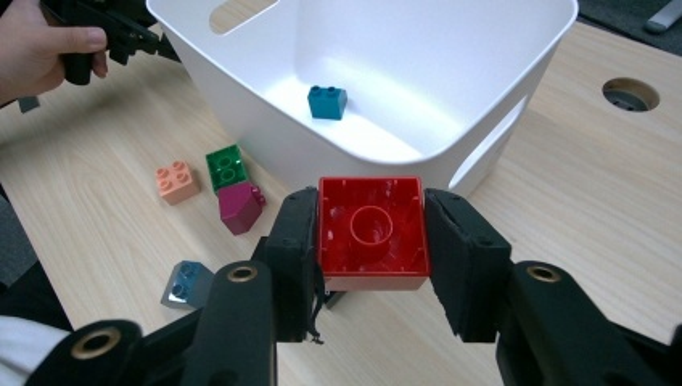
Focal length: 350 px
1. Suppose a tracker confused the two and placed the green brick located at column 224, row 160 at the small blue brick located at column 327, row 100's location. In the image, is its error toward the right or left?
right
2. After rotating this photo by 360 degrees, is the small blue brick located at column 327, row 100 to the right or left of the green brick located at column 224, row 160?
right
